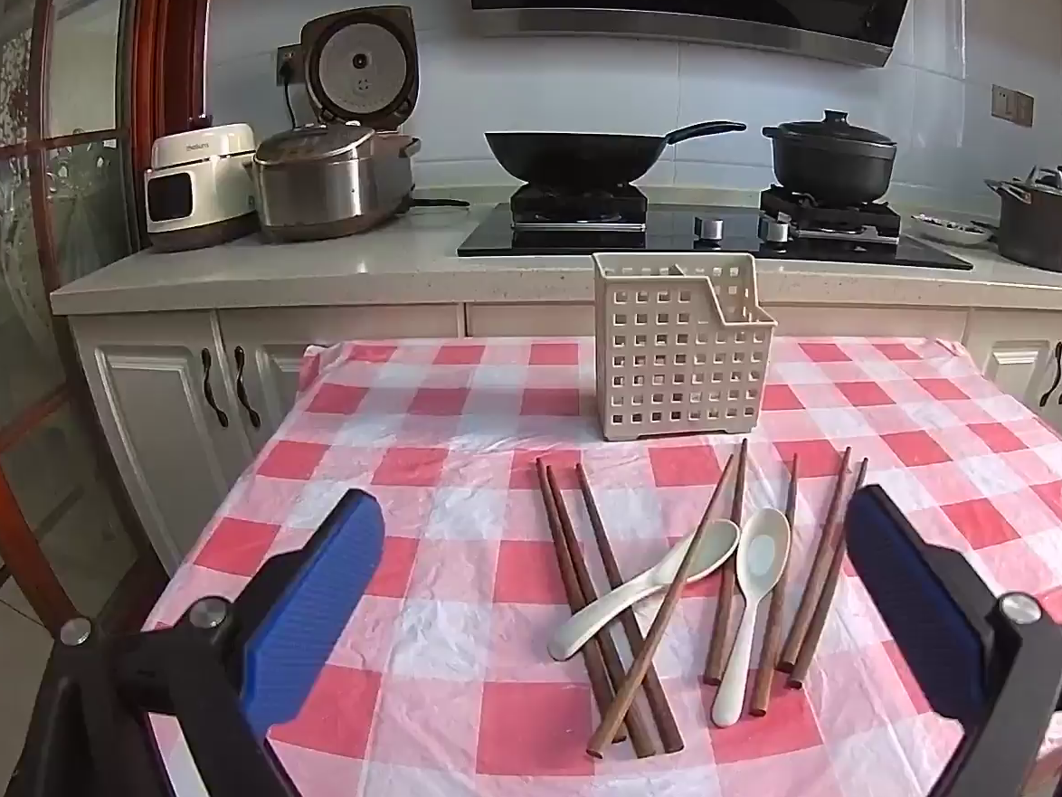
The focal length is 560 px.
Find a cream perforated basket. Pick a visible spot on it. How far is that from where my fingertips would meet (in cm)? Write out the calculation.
Where the fingertips would meet: pixel (614, 483), depth ≈ 13.1 cm
Cream perforated basket: pixel (686, 336), depth ≈ 45.7 cm
Forward = object depth − fingertip depth = 45.7 − 13.1 = 32.6 cm
Right of the fingertips ≈ 5.8 cm
Down from the fingertips ≈ -3.6 cm
Straight-line distance = √(forward² + right² + down²) = √(32.6² + 5.8² + (-3.6)²) = 33.3 cm
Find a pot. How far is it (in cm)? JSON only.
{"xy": [831, 160], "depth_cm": 85.8}
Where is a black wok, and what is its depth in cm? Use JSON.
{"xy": [560, 160], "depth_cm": 82.8}
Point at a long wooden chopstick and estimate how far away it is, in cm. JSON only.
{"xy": [670, 736], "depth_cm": 22.0}
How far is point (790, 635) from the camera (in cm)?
27.7
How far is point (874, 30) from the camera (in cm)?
99.6
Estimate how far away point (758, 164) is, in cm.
122.8
